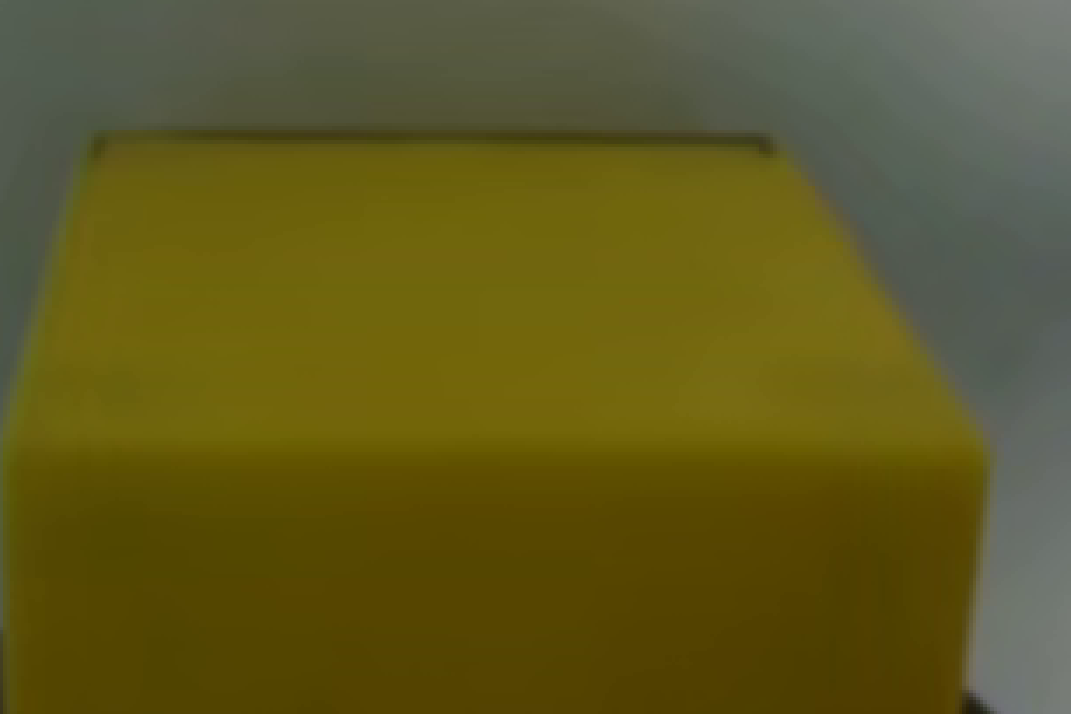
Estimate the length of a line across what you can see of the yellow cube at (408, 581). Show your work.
Real size ≈ 4.1 cm
Endpoints: (5, 581), (974, 581)
Apparent size = 974 − 5 = 969 px
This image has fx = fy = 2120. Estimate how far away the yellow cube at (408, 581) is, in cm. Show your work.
Distance = focal length × real size / apparent size = 2120 × 4.1 / 969 = 9.0 cm
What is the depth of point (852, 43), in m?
0.136
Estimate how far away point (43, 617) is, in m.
0.088
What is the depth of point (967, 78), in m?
0.137
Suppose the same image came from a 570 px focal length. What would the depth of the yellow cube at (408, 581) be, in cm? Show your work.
Distance = focal length × real size / apparent size = 570 × 4.1 / 969 = 2.4 cm
